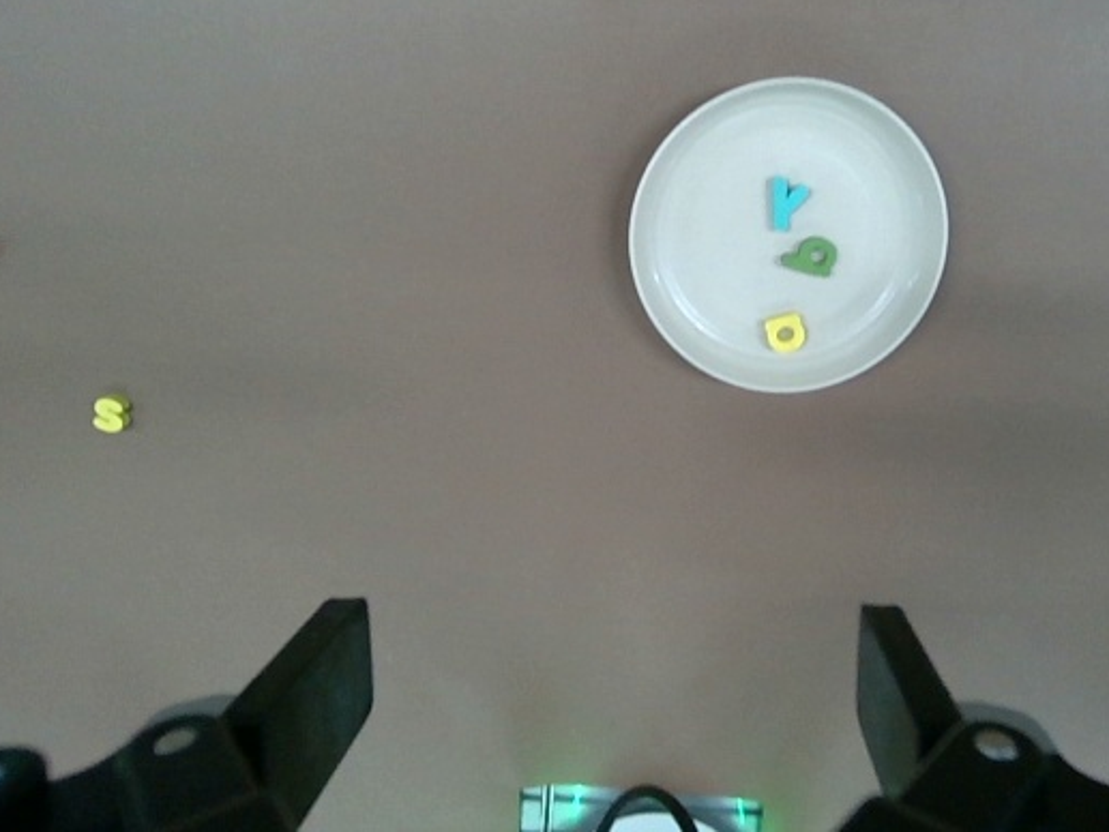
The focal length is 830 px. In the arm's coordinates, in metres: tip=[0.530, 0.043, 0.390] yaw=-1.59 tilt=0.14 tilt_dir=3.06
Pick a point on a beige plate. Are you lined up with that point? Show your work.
Beige plate: at (693, 286)
Where the gripper would land: (658, 263)
Offset right in the image ≈ 0.022 m
Offset up in the image ≈ -0.016 m
Image right, in the arm's axes = (cos(yaw), sin(yaw)) = (cos(-1.59), sin(-1.59)) = (-0.019, -1.000)
Image up, in the arm's axes = (-sin(yaw), cos(yaw)) = (1.000, -0.019)
Move = offset right * image right + offset up * image up = 0.022 * (-0.019, -1.000) + (-0.016) * (1.000, -0.019) = (-0.016, -0.022) m
Goal = tip + move = (0.530, 0.043) + (-0.016, -0.022) = (0.514, 0.021) m
Length of the move = sqrt((-0.016)^2 + (-0.022)^2) = 0.027 m
Lined up (within 0.02 m)? 0.027 >= 0.02, so no
